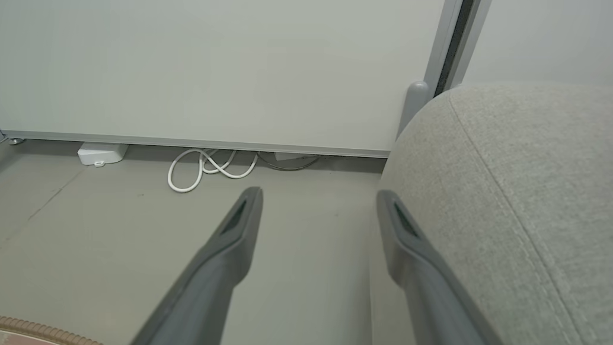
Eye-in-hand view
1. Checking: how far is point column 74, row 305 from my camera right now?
44.1cm
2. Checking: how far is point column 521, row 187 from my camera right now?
15.6cm
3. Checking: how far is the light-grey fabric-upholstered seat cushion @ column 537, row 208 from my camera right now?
14.1cm
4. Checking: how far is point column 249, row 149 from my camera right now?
66.8cm
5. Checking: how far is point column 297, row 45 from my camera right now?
52.3cm
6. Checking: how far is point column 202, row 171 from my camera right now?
69.7cm
